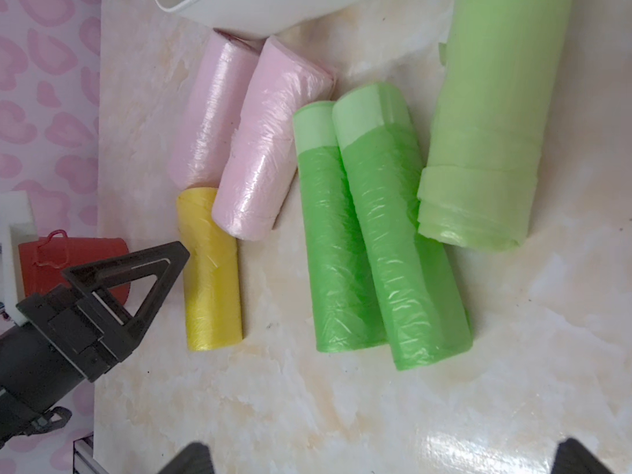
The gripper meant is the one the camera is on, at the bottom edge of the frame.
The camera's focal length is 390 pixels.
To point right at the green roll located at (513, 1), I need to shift 57 millimeters right and 100 millimeters up.
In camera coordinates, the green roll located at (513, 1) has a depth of 165 millimeters.
